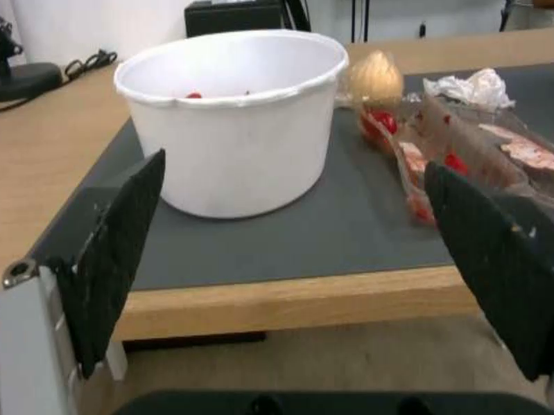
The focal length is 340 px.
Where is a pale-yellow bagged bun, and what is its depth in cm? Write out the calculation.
Location: (375, 77)
Opposite edges: (349, 77), (403, 79)
Span in pixels = sqrt((403 - 349)^2 + (79 - 77)^2) = 54 px
Physical span: about 7.5 cm
Depth = focal length * physical span / span in pixels = 340 * 7.5 / 54 = 47.2 cm
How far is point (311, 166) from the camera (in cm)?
30.7
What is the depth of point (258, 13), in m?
0.679
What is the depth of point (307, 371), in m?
1.114
